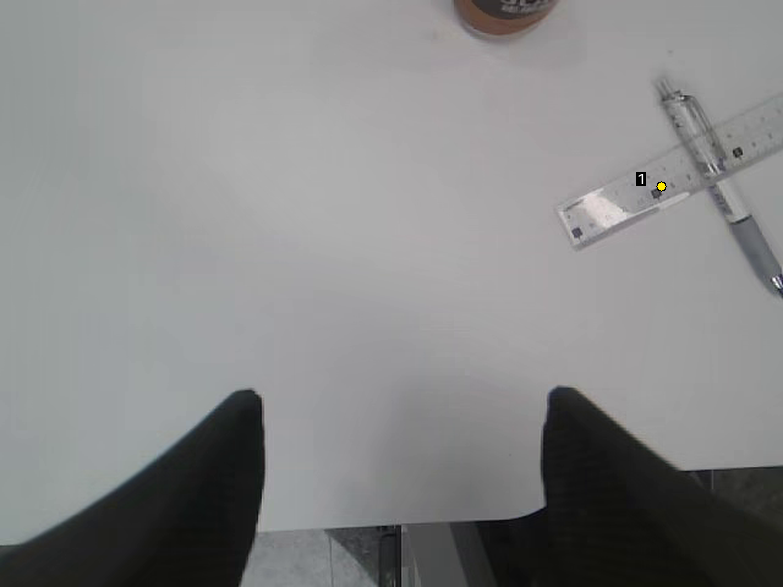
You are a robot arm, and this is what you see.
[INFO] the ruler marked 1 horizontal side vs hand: right
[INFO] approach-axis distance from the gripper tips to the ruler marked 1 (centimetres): 25
